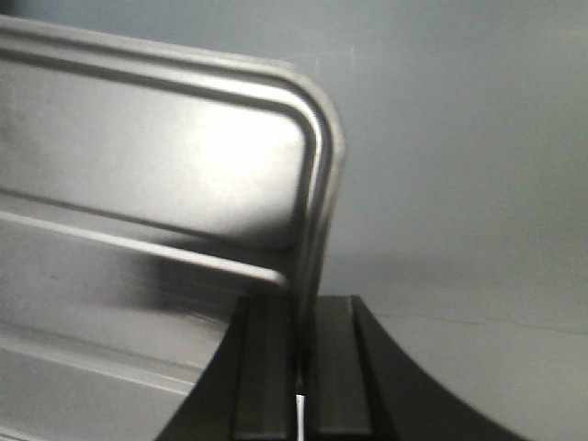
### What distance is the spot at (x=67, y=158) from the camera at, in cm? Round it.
It's roughly 12 centimeters from the lens.

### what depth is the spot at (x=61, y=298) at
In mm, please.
That's 130 millimeters.

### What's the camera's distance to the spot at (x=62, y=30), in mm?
Estimated at 110 millimeters.

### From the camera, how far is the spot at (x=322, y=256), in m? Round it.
The camera is 0.11 meters from the spot at (x=322, y=256).

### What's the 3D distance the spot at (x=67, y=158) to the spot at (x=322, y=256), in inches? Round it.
3 inches

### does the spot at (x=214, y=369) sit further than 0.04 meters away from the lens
Yes.

